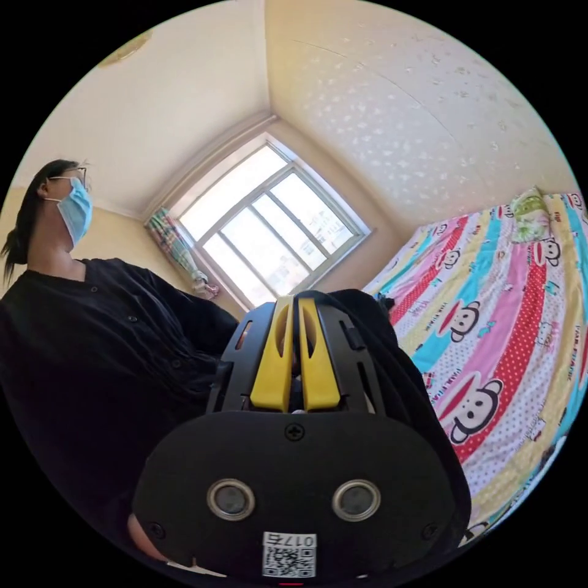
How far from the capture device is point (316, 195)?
1894 millimetres

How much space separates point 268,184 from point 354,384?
2.324m

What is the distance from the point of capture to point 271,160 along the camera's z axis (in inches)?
70.00

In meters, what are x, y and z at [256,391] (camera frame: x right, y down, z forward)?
(-0.015, 0.037, 0.062)

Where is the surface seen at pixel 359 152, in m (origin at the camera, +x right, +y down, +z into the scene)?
(0.646, -1.466, 1.249)

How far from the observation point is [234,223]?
1.908 metres

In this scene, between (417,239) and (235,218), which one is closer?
(417,239)

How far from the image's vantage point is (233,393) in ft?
0.198

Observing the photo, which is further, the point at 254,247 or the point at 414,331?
the point at 254,247

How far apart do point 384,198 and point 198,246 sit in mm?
2257

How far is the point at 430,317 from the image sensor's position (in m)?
0.624

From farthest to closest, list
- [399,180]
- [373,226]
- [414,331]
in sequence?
[373,226], [399,180], [414,331]

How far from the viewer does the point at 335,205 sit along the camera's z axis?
74.13 inches

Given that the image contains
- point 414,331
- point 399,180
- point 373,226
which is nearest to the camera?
point 414,331

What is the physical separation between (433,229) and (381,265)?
2.394ft

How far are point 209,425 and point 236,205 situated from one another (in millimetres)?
2280

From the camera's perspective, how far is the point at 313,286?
187.4 cm

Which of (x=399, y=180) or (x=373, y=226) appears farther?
(x=373, y=226)

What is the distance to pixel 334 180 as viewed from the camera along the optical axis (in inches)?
66.17

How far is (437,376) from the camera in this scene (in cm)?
42.1

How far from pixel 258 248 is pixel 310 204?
0.837m

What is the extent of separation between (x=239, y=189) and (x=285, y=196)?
0.594 meters

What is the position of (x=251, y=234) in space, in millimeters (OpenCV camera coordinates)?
(-516, -783, 1935)
